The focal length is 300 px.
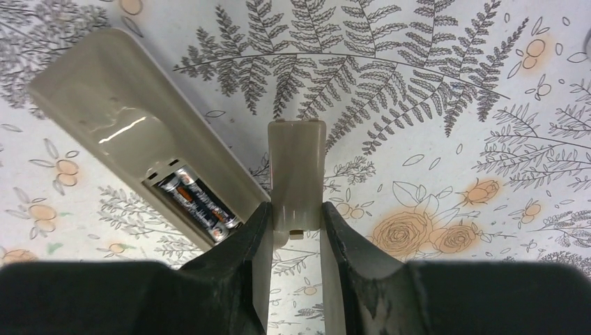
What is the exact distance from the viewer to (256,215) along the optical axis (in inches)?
4.73

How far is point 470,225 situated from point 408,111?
3.95 inches

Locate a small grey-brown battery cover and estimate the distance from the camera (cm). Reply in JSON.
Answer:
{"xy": [297, 167], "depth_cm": 13.0}

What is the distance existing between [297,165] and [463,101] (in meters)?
0.09

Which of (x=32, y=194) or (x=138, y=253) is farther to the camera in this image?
(x=138, y=253)

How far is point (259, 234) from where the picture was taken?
0.10 meters

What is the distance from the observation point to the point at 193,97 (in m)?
0.14

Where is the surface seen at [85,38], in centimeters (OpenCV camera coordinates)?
(-8.3, -5.2, 11.6)

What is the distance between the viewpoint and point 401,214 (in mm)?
190

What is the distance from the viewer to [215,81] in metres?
0.14

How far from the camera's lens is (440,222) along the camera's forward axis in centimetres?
19.7

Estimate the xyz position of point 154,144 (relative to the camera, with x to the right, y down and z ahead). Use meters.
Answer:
(-0.062, -0.011, 0.129)

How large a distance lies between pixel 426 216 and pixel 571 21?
0.12 m

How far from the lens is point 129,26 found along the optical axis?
123 mm

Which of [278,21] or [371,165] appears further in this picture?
[371,165]

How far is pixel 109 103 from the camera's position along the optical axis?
0.12 meters

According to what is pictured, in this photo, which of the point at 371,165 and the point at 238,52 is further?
the point at 371,165

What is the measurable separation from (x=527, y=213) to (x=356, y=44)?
0.543ft

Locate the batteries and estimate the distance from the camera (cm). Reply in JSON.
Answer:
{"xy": [198, 202], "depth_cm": 14.7}
